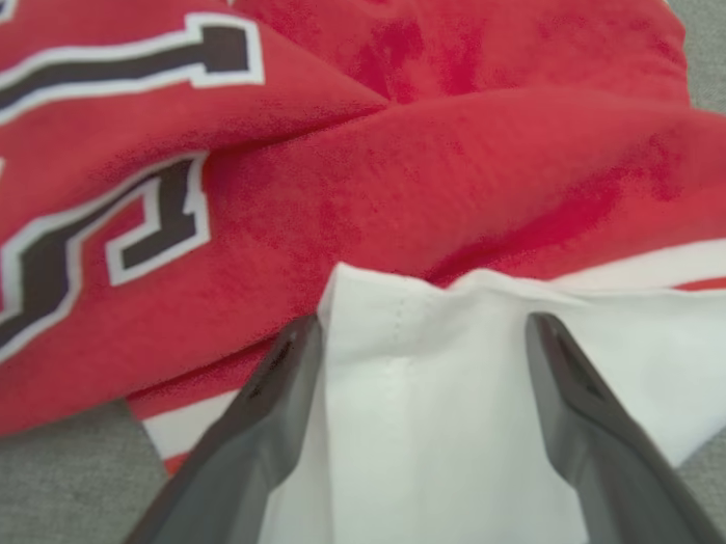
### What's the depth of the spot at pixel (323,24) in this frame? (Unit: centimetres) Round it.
~13 cm

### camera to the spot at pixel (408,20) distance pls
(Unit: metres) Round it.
~0.14 m

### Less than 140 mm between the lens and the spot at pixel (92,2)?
Yes

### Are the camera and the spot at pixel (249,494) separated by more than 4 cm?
Yes

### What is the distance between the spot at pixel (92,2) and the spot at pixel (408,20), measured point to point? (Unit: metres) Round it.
~0.08 m

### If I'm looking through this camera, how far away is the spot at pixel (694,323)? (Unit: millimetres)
~111 mm

